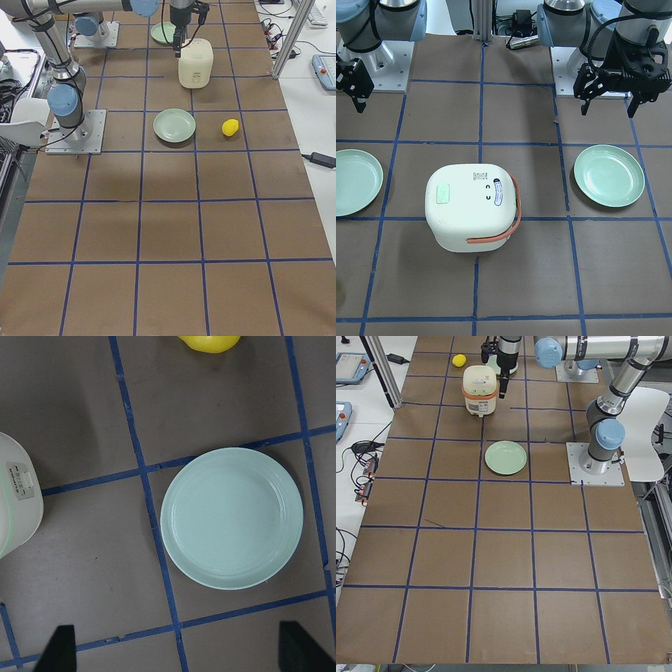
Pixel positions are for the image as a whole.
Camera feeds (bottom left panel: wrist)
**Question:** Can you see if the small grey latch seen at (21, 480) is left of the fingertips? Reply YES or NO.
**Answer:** YES

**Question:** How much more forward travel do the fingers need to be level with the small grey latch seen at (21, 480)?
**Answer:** 9.2 in

